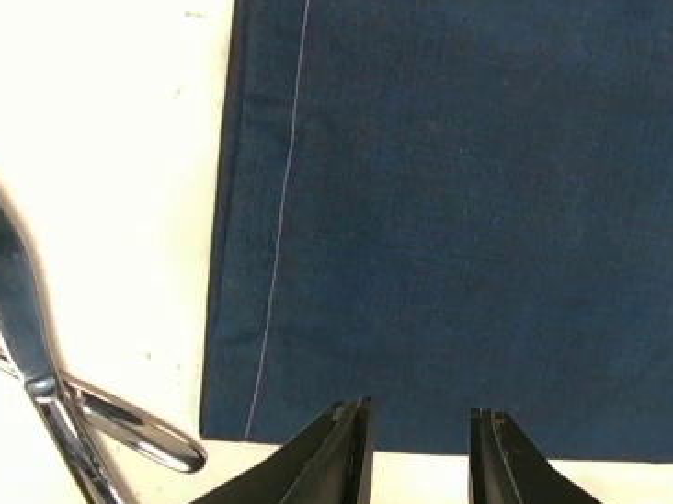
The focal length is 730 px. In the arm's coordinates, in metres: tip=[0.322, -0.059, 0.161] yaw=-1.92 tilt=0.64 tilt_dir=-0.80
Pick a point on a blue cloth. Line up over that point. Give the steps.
Blue cloth: pixel (655, 177)
Where the gripper would land: (315, 271)
Error right in the picture ≈ 0.148 m
Error up in the picture ≈ 0.033 m
Picture right, in the arm's axes = (cos(yaw), sin(yaw)) = (cos(-1.92), sin(-1.92)) = (-0.342, -0.940)
Picture up, in the arm's axes = (-sin(yaw), cos(yaw)) = (0.940, -0.342)
Move = error right × picture right + error up × picture up = 0.148 × (-0.342, -0.940) + 0.033 × (0.940, -0.342) = (-0.020, -0.150) m
Target = tip + move = (0.322, -0.059) + (-0.020, -0.150) = (0.302, -0.209) m
Distance to move = √((-0.020)² + (-0.150)²) = 0.151 m
Lined up before the move (within 0.02 m)? 0.151 ≥ 0.02, so no
